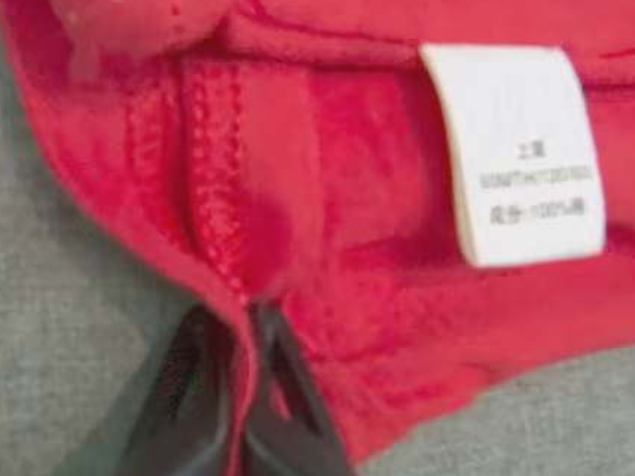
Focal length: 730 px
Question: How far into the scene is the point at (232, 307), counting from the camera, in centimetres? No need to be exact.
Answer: approx. 9 cm

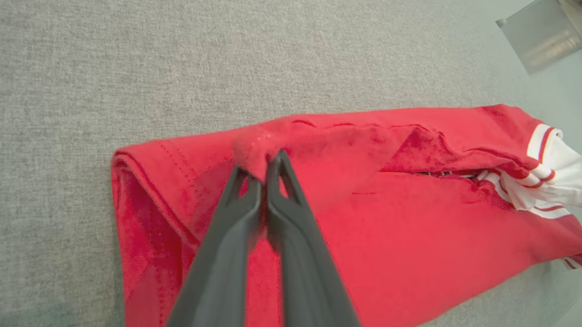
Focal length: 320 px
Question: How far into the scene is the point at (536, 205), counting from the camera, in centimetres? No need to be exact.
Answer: approx. 30 cm

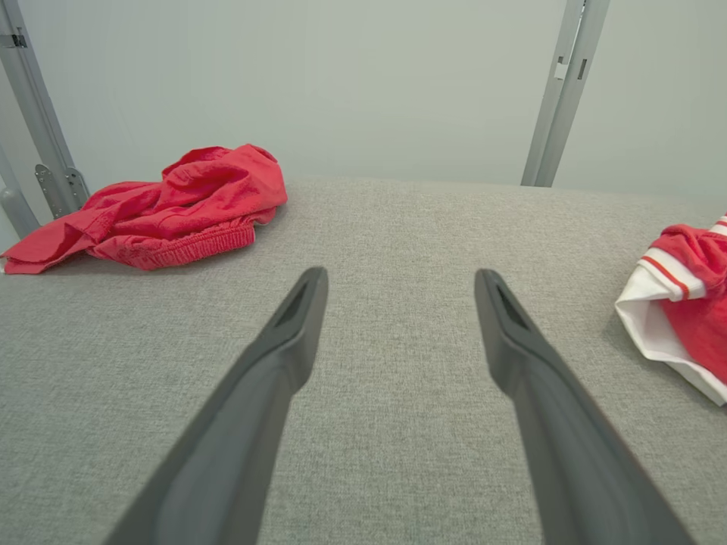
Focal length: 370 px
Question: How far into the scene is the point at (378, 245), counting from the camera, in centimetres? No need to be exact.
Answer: approx. 33 cm

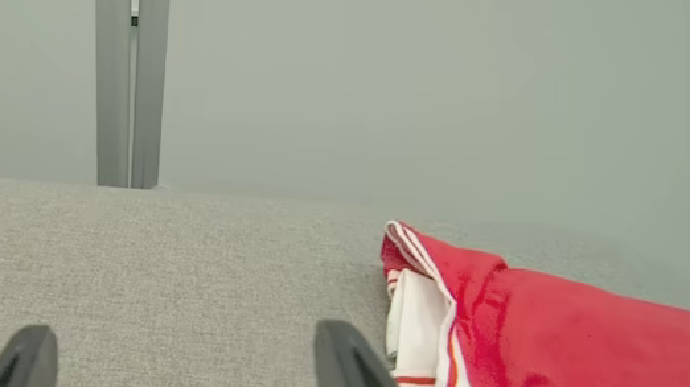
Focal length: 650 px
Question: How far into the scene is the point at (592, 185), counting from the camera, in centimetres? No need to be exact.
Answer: approx. 84 cm

